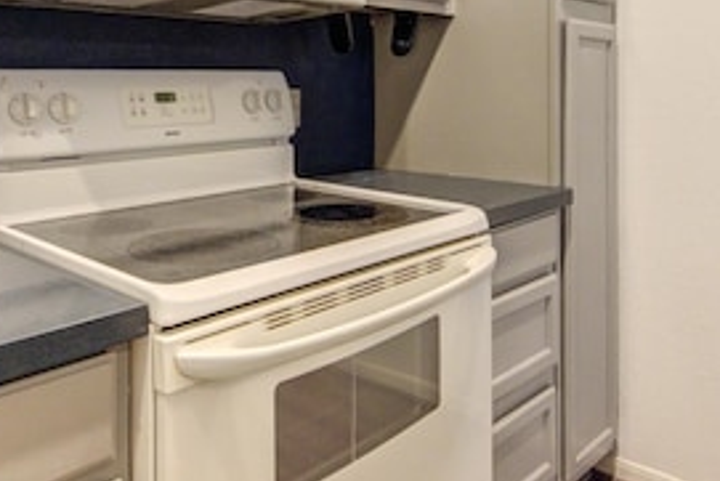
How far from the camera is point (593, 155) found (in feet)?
6.74

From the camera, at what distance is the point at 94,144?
1.40 meters

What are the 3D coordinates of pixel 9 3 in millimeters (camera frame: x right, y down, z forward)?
(-688, -463, 1324)

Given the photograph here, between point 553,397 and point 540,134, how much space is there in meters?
0.67

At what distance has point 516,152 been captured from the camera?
1920 millimetres

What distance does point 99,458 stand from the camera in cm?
93

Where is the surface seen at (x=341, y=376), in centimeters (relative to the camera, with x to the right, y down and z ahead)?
(-3, 20, 117)

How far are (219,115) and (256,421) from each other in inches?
33.2

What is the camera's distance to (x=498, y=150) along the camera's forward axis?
6.41ft

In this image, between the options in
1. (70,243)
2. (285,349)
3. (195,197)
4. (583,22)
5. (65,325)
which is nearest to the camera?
(65,325)

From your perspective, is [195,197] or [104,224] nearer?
[104,224]

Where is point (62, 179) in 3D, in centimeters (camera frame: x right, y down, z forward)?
(-57, -12, 136)

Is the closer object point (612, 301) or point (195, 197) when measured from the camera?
point (195, 197)

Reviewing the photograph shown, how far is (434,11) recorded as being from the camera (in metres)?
1.91

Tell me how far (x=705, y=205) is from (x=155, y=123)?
150 centimetres

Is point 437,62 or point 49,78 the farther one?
point 437,62

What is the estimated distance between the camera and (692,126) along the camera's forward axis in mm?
2074

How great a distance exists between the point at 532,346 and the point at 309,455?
89 cm

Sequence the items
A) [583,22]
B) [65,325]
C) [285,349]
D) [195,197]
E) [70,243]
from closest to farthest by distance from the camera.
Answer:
1. [65,325]
2. [285,349]
3. [70,243]
4. [195,197]
5. [583,22]

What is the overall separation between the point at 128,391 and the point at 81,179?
0.59m

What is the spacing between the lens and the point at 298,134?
6.53 ft

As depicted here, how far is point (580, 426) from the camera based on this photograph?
2.12 metres

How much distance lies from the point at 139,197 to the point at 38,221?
22 cm
